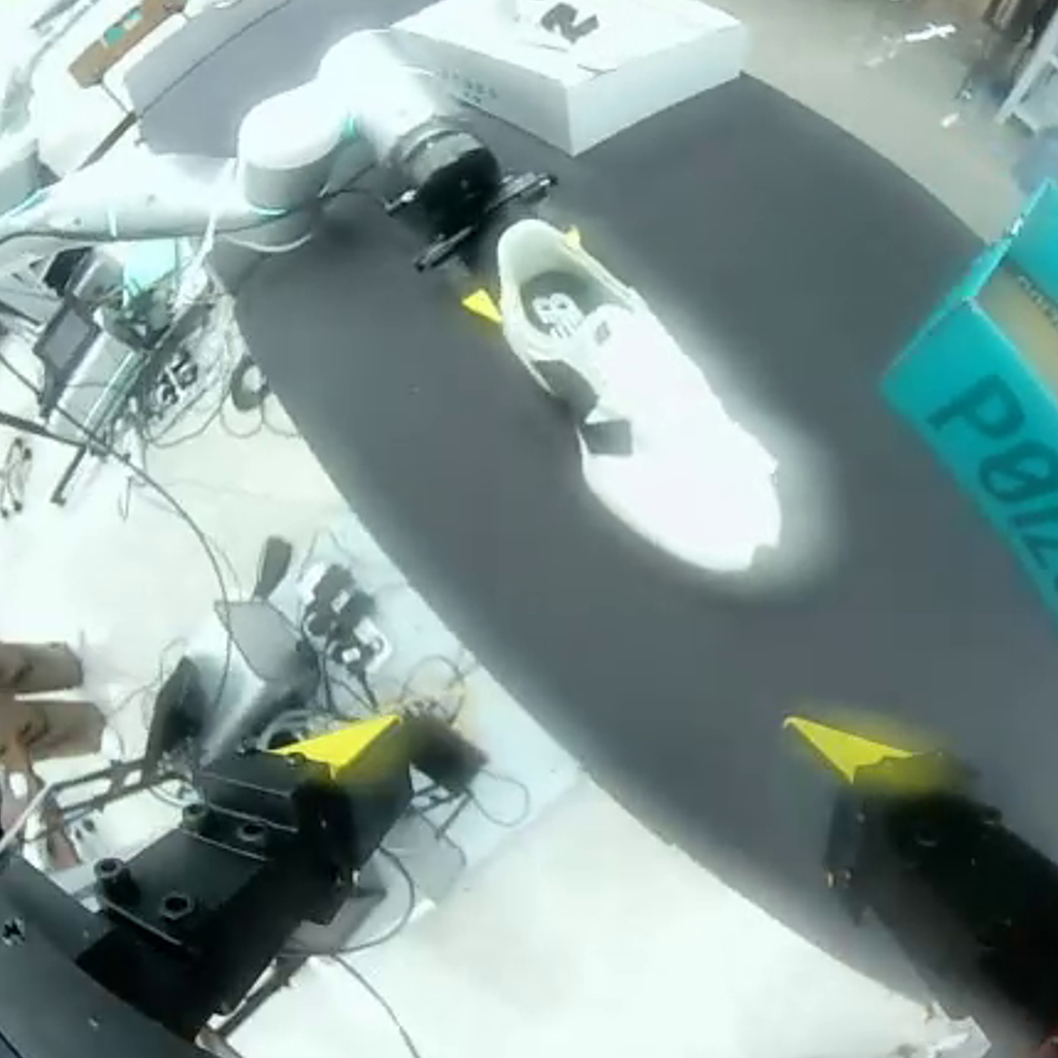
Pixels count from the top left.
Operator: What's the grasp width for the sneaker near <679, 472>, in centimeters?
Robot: 9.2 cm
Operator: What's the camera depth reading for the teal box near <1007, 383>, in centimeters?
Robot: 26.7 cm
